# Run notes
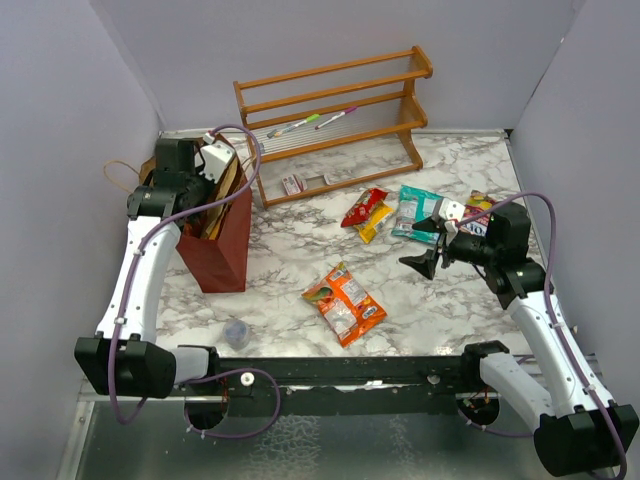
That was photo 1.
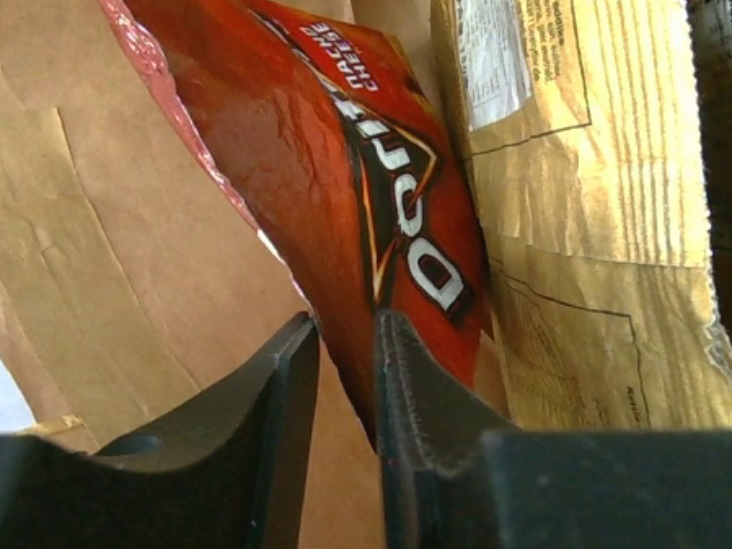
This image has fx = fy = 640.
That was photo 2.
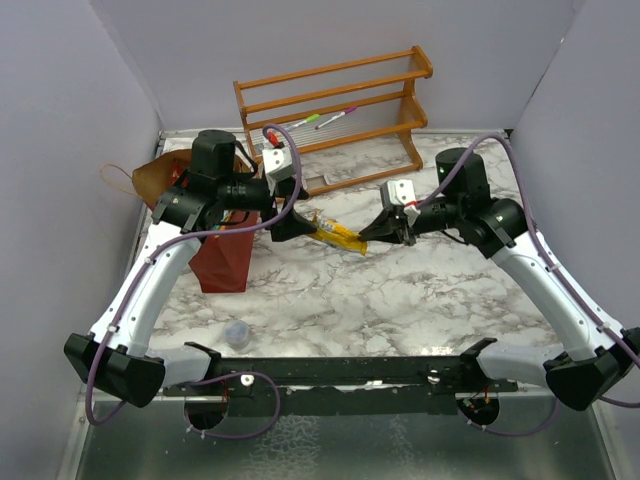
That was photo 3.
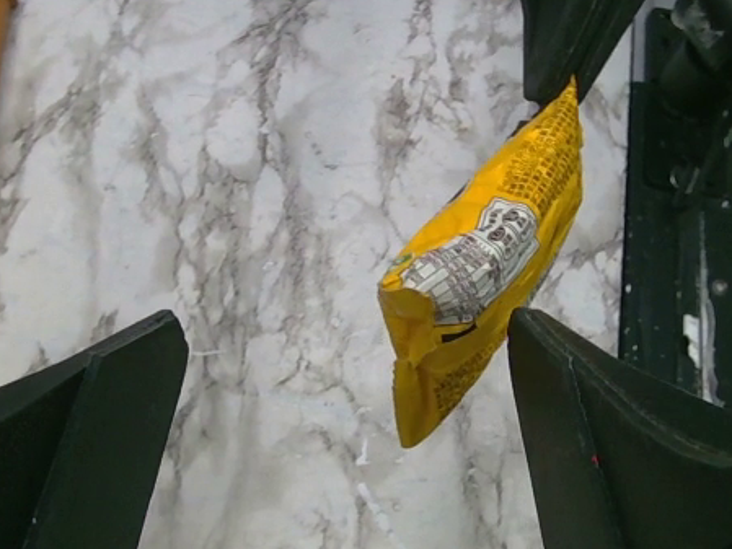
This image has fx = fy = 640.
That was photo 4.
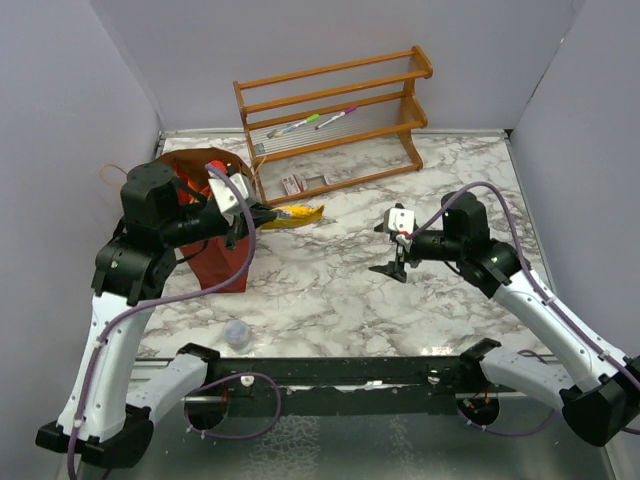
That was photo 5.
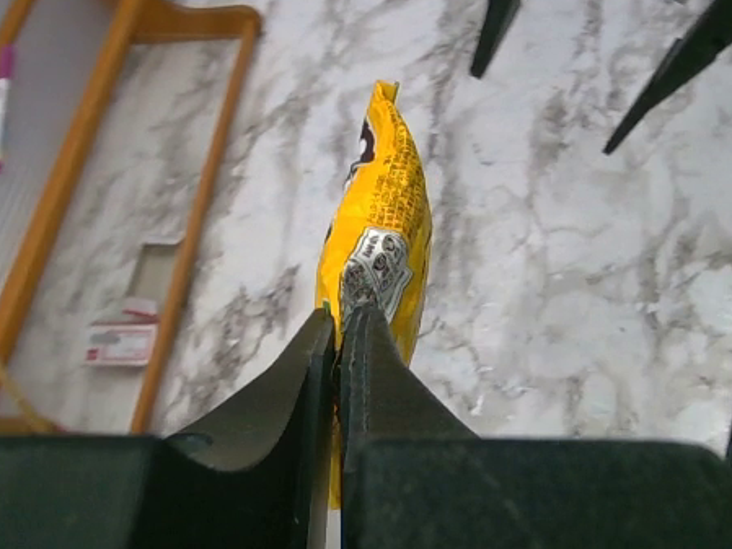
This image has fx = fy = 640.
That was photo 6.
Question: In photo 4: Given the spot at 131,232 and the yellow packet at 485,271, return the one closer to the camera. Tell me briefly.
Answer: The yellow packet at 485,271, I think.

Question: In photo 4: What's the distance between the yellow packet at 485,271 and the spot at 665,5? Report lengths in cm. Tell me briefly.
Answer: About 59.0 cm apart.

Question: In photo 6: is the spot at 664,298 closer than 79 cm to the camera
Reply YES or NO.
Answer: YES

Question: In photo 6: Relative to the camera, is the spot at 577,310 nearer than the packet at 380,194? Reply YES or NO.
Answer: NO

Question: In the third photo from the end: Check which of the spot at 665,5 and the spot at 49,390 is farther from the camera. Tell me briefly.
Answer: It's the spot at 665,5.

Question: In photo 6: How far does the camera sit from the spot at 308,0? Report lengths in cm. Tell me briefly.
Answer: It's 74.6 cm away.

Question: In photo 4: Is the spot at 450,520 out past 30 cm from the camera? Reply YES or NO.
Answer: YES

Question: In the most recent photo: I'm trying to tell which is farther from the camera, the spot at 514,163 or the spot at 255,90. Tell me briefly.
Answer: Looks like the spot at 255,90.

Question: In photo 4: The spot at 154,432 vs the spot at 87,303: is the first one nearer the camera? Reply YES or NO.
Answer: YES

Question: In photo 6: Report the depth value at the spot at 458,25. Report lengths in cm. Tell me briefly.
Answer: Estimated at 67.8 cm.

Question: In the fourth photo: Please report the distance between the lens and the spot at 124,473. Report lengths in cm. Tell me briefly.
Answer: I'd say 11.4 cm.

